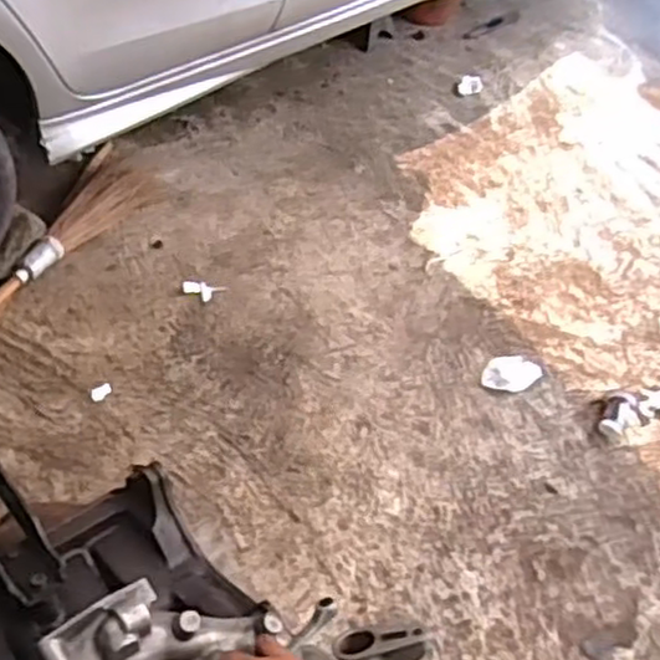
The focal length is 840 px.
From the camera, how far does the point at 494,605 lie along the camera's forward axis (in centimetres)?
159.7

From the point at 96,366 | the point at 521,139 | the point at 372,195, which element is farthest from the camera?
the point at 521,139

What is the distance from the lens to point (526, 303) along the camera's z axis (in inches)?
81.54

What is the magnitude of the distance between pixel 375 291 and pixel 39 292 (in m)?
0.776

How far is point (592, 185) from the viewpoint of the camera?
244.3 centimetres

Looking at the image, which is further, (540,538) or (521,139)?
(521,139)

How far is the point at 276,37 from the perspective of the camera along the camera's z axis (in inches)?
77.20

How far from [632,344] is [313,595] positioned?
3.302 ft

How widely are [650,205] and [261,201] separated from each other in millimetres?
1090

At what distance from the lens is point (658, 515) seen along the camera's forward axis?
5.789ft

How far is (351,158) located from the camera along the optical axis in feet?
7.555

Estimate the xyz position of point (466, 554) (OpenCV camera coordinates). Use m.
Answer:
(0.250, 0.418, 1.648)

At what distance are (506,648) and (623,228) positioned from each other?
123.5 centimetres

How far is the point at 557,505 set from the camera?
174.2 centimetres

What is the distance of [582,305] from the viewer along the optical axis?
6.950ft

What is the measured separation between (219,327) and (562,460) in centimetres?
76.4

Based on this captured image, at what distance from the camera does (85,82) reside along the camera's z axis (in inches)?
65.57

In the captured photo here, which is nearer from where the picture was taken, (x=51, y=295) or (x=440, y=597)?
(x=440, y=597)

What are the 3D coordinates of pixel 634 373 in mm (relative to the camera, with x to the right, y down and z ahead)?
(673, 93, 1990)

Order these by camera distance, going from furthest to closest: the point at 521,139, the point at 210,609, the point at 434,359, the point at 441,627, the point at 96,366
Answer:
1. the point at 521,139
2. the point at 434,359
3. the point at 96,366
4. the point at 441,627
5. the point at 210,609

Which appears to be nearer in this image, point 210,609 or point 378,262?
point 210,609

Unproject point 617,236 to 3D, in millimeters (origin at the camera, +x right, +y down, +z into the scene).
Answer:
(747, -250, 2311)

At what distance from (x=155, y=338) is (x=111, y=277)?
194mm
